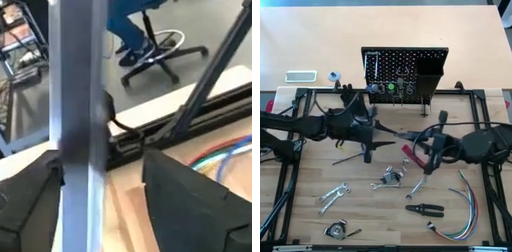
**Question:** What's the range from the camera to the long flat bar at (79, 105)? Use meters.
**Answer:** 0.104

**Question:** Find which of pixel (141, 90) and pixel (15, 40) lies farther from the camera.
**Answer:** pixel (141, 90)

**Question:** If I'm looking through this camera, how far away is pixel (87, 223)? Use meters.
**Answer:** 0.117

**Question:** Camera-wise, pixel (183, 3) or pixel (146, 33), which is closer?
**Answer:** pixel (146, 33)

